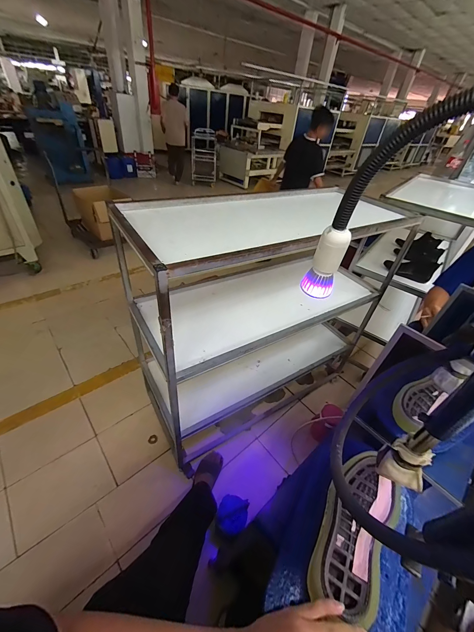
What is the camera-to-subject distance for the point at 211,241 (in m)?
0.92

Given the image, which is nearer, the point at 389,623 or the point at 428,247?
the point at 389,623

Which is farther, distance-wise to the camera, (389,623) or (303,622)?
(389,623)

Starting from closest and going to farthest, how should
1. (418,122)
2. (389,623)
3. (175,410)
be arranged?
(418,122)
(389,623)
(175,410)

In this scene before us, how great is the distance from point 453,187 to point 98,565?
10.531 ft

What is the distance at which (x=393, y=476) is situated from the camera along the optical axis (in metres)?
0.42

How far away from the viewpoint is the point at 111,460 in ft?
4.38

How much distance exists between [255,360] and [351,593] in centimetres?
107.2

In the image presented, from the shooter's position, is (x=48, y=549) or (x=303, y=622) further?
(x=48, y=549)

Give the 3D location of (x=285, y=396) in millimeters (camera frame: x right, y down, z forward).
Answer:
(313, 524, 1674)

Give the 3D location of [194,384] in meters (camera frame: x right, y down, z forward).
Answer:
(-0.200, 0.319, 1.209)

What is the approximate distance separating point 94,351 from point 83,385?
38.9 centimetres

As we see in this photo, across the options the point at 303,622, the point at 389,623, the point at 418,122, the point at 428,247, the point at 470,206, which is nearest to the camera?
the point at 418,122

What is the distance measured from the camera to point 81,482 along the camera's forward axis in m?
1.25

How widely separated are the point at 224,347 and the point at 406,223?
902mm

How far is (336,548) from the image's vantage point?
429 mm

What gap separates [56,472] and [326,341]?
1.58 m

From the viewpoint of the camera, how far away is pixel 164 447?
1378 millimetres

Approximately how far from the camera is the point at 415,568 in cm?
27.2

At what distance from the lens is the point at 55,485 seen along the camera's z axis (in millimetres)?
1230

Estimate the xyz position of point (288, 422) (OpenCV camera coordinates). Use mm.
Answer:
(323, 674, 1631)

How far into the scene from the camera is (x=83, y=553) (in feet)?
3.41

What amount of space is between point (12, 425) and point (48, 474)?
0.35 meters
